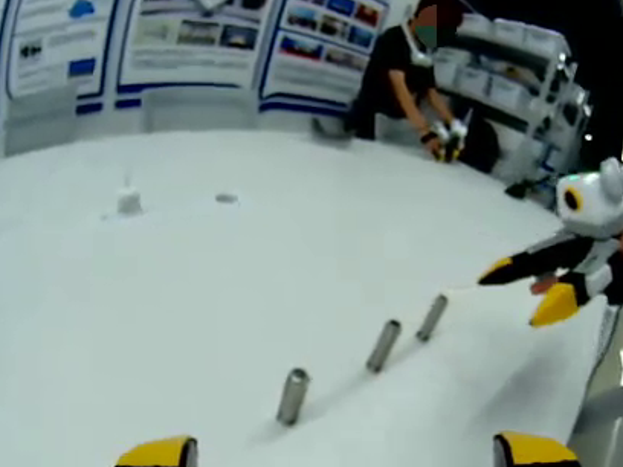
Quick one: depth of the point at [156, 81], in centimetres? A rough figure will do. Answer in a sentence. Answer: The estimated depth of the point at [156, 81] from the camera is 174 cm.
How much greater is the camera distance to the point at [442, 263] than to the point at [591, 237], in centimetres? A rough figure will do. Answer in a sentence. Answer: From the camera, the point at [442, 263] is more distant than the point at [591, 237] by 26 cm.
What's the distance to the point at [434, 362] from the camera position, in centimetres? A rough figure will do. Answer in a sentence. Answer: The distance from the camera to the point at [434, 362] is 30 cm.
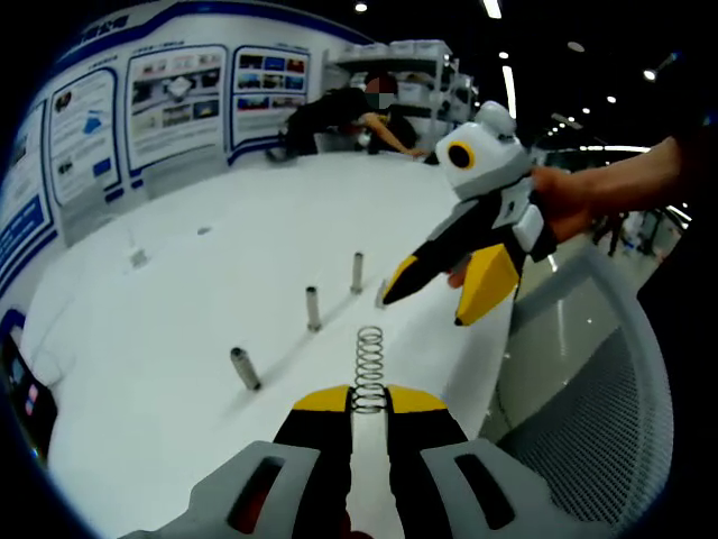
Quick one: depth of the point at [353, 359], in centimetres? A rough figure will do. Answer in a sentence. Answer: The estimated depth of the point at [353, 359] from the camera is 24 cm.
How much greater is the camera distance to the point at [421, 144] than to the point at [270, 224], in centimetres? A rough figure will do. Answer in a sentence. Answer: From the camera, the point at [421, 144] is more distant than the point at [270, 224] by 171 cm.
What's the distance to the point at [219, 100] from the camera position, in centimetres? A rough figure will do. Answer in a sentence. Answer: The distance from the camera to the point at [219, 100] is 139 cm.
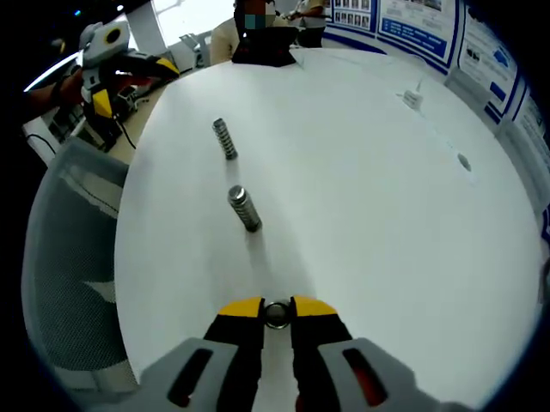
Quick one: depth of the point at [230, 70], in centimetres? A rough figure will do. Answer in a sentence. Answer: The estimated depth of the point at [230, 70] from the camera is 40 cm.
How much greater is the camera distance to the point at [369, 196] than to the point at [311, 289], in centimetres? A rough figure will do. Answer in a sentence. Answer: From the camera, the point at [369, 196] is more distant than the point at [311, 289] by 3 cm.
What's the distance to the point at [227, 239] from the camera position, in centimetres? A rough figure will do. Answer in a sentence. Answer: The distance from the camera to the point at [227, 239] is 17 cm.
